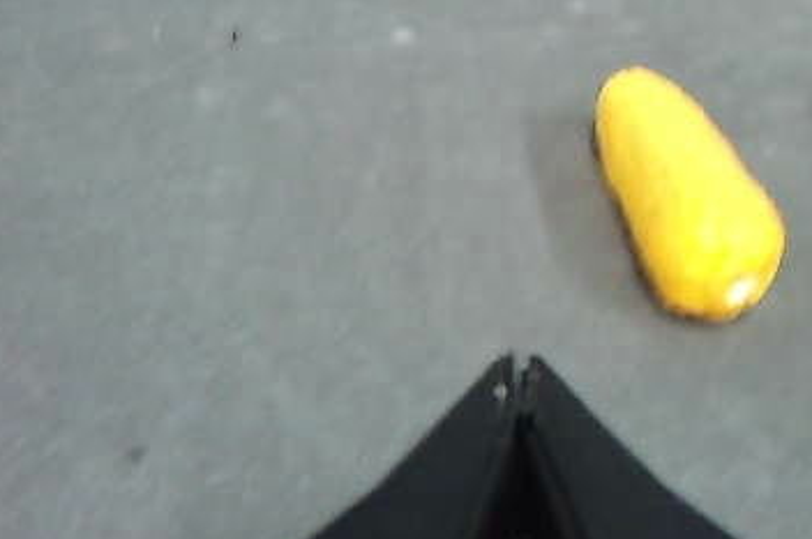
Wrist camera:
Q1. Splitting the photo down the middle, which half would be wrong to throw away if the yellow corn is needed, right or left?
A1. right

Q2. Starting at the middle of the photo, does the path to the yellow corn head away from or towards the left border?
A2. away from

